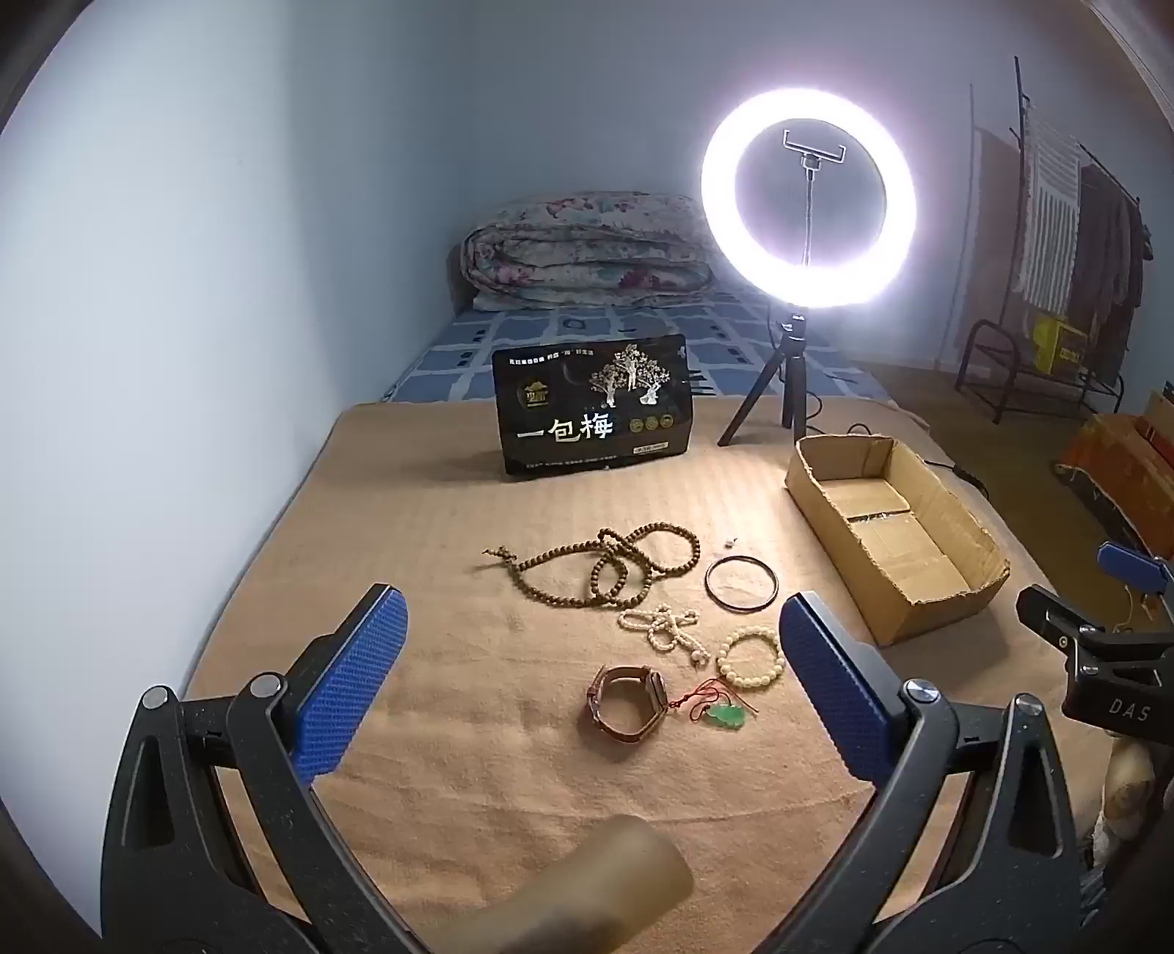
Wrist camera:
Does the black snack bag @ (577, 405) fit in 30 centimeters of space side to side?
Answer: yes
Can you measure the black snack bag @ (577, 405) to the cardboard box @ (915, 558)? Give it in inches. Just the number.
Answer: 17.1
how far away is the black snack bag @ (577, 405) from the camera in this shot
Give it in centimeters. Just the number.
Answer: 52.9
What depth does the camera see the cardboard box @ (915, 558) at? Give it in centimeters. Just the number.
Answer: 40.0
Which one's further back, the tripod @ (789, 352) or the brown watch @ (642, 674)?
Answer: tripod
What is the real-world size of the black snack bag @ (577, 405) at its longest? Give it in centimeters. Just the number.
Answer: 24.0
